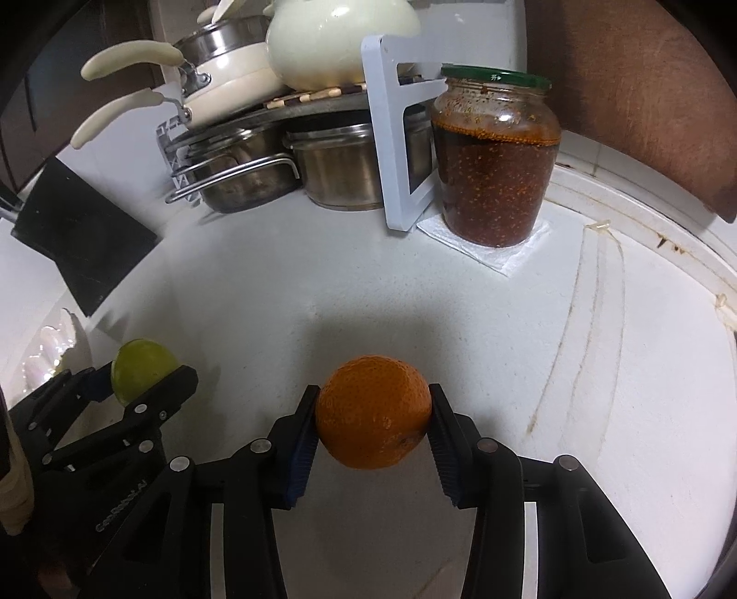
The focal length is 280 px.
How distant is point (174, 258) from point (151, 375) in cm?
24.5

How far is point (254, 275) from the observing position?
9.44 inches

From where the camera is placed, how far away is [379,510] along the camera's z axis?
4.48 inches

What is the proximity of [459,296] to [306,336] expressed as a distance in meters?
0.11

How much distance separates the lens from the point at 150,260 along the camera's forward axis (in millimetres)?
311

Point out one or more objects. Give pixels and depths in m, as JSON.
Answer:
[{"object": "apple", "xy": [141, 376], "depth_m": 0.113}]

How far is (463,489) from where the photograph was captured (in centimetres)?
6.1

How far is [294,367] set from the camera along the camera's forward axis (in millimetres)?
173

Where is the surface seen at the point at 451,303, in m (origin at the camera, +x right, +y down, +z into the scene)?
(0.054, -0.009, 0.190)

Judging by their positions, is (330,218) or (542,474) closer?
(542,474)

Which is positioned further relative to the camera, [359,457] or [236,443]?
[236,443]

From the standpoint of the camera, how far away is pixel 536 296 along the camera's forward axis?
0.601ft

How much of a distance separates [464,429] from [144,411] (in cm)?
13.3

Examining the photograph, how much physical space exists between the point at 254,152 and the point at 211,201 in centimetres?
10.5

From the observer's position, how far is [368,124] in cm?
20.3

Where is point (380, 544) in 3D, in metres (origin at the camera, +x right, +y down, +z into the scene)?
(0.004, 0.107, 0.102)

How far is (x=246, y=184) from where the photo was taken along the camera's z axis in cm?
30.3

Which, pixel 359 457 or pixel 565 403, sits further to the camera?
pixel 565 403
